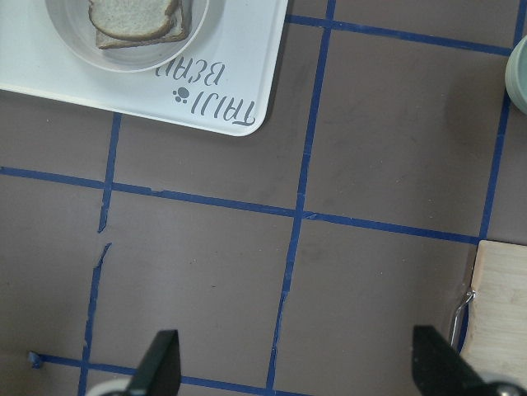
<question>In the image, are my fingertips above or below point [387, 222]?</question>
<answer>The fingertips appear below point [387, 222] in the image.</answer>
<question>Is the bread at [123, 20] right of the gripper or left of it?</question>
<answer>Easy: left.</answer>
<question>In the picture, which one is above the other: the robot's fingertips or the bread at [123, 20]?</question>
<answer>The bread at [123, 20] appears above the robot's fingertips in the picture.</answer>
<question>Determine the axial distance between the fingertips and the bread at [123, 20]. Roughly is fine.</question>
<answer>31cm from the fingertips.</answer>
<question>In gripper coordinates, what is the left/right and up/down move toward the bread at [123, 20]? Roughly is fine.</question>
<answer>The gripper should go 18cm to the left and 24cm up.</answer>
